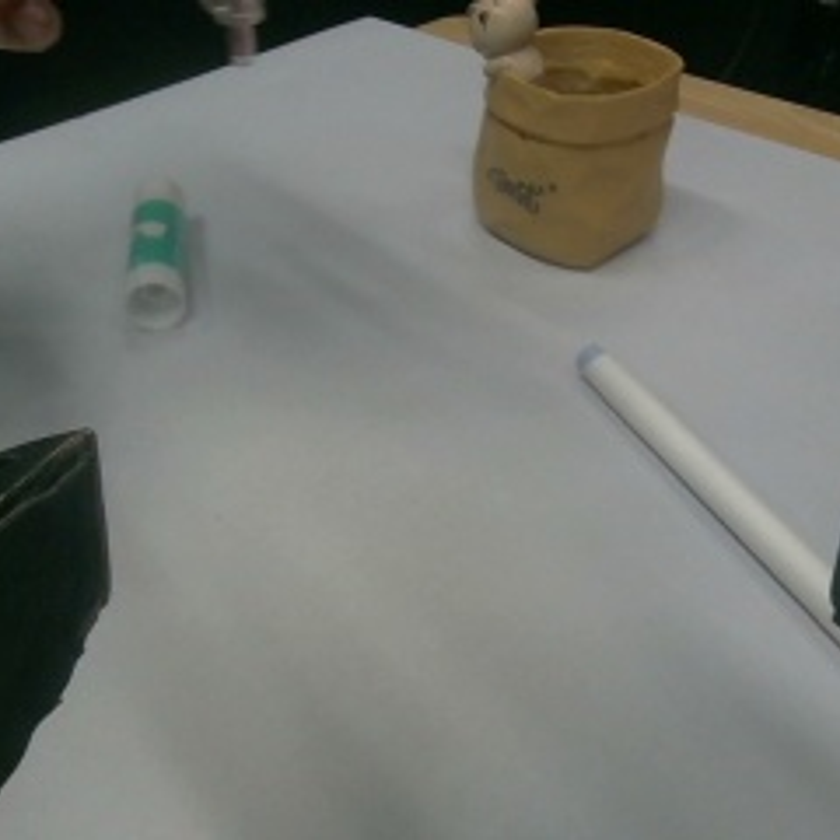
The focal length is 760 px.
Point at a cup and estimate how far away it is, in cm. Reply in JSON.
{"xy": [579, 148], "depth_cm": 29.3}
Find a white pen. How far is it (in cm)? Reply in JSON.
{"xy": [715, 491], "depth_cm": 22.8}
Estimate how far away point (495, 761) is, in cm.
18.6
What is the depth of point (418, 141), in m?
0.437
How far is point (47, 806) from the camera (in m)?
0.187
